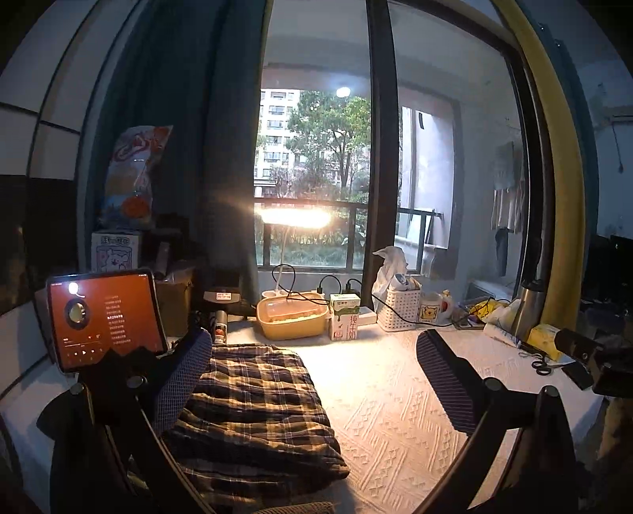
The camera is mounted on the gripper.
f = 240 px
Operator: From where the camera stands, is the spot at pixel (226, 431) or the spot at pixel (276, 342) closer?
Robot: The spot at pixel (226, 431) sits closer.
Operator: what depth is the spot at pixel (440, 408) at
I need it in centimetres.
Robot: Maybe 31.5 cm.
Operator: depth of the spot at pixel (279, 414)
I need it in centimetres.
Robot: 26.8 cm, roughly.
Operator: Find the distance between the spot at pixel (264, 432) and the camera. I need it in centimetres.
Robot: Somewhere near 23.3 cm.
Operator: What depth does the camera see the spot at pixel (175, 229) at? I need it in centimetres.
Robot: About 53.1 cm.
